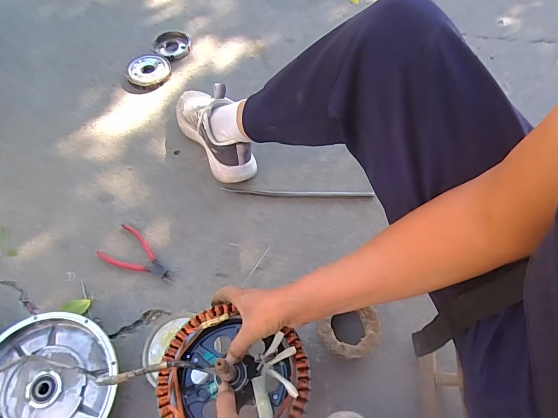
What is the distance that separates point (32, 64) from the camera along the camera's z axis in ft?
2.92

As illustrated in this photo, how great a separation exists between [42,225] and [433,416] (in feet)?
2.50

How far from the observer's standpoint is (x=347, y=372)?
0.61 meters

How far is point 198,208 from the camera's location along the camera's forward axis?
2.383 ft

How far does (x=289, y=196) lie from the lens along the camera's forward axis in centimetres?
73.9

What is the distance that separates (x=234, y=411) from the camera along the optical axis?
1.353 feet

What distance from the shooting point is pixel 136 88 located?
0.85 meters

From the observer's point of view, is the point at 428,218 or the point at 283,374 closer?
the point at 428,218

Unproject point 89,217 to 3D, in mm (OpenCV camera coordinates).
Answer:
(-367, 16, 713)

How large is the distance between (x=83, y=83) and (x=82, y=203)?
32.1 cm

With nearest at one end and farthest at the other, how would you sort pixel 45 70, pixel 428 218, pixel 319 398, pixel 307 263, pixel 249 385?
pixel 428 218 < pixel 249 385 < pixel 319 398 < pixel 307 263 < pixel 45 70

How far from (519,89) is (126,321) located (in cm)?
101.1

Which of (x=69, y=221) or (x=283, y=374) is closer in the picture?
(x=283, y=374)

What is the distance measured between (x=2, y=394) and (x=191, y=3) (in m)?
0.97

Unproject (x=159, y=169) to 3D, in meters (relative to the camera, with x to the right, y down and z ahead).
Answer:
(-0.250, -0.083, 0.768)

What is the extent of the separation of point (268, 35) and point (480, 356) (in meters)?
0.87

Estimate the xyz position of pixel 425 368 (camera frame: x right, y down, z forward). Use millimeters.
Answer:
(238, 260, 599)

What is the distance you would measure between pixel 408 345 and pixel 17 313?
668 millimetres

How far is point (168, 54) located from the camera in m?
0.90

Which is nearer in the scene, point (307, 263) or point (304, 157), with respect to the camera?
point (307, 263)

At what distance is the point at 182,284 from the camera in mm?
658

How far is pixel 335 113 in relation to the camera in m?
0.42

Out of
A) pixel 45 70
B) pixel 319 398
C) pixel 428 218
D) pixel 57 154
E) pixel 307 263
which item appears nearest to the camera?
pixel 428 218
